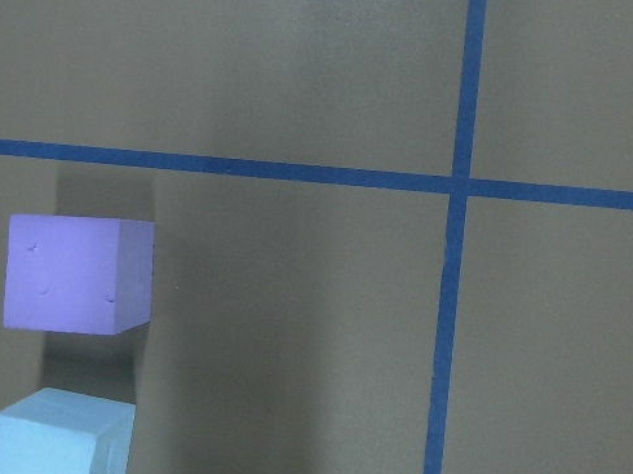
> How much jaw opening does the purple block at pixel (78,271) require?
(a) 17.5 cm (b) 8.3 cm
b
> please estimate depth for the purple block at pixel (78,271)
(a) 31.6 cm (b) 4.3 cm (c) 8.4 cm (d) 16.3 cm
a
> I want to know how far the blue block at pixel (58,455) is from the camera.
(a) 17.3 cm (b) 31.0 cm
b
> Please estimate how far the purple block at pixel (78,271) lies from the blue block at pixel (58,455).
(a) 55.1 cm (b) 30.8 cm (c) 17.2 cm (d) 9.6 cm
d
